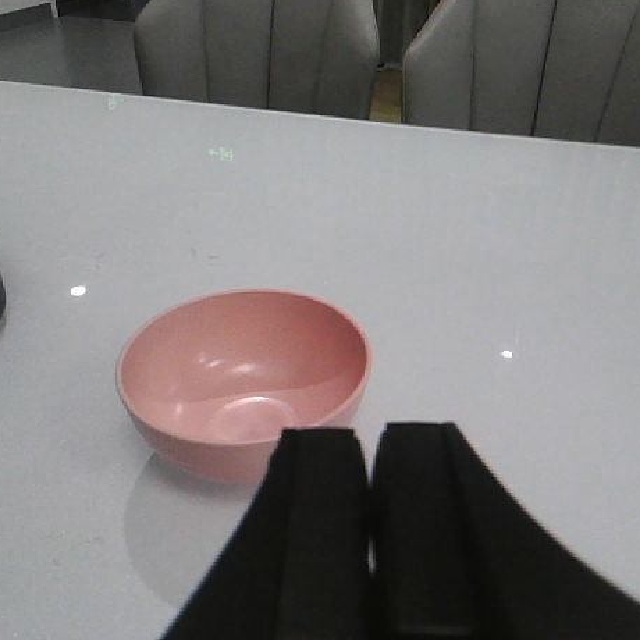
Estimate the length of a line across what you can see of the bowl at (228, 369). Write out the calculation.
Physical size: about 13.3 cm
Edge pixels: (145, 436), (344, 314)
Size in the image = sqrt((344 - 145)^2 + (436 - 314)^2) = 233 px
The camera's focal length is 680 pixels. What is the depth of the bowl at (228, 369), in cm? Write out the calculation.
Depth = focal length * physical size / size in the image = 680 * 13.3 / 233 = 38.8 cm
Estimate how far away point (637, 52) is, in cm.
112.2
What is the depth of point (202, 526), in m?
0.344
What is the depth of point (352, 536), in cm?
8.9
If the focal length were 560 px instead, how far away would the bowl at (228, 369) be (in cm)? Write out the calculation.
Depth = focal length * physical size / size in the image = 560 * 13.3 / 233 = 32.0 cm
